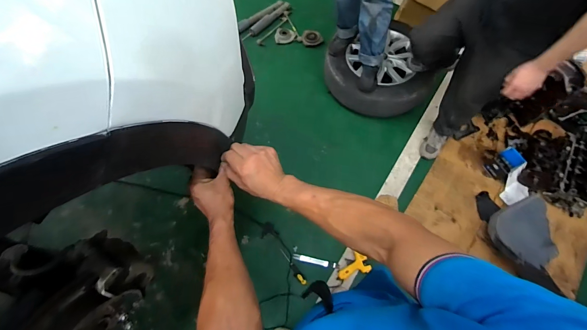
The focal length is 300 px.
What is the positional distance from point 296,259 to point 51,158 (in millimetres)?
1359

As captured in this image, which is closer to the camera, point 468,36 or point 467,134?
point 468,36

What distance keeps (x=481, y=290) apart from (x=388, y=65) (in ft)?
5.456

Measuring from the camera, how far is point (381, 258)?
0.430 meters

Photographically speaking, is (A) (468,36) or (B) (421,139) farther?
(B) (421,139)

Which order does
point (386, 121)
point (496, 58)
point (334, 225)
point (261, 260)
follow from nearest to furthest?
point (334, 225)
point (496, 58)
point (261, 260)
point (386, 121)

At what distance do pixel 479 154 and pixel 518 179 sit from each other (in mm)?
229

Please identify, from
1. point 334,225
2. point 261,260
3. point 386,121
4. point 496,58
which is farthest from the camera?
point 386,121

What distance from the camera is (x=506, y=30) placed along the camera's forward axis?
1.087 m

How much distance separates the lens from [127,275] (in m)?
0.614

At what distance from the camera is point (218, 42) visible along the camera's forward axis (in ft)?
1.524

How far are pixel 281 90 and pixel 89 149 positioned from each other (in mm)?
1593

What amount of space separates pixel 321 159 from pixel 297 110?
0.345 metres

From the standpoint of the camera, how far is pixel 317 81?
1.837 metres

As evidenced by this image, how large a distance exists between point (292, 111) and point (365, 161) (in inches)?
20.58

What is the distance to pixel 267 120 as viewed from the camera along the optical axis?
1.786 meters

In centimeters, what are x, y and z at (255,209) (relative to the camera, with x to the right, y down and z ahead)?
(-20.4, 23.9, 160.2)

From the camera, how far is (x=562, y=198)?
1.511 metres

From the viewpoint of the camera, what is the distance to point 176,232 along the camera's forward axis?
5.292ft

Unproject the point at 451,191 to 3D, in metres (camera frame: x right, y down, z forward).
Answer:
(0.859, 0.146, 1.609)

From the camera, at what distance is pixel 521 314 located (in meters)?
0.233

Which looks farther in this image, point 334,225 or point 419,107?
point 419,107

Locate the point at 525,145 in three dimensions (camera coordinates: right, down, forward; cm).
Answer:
(132.5, -11.2, 169.5)
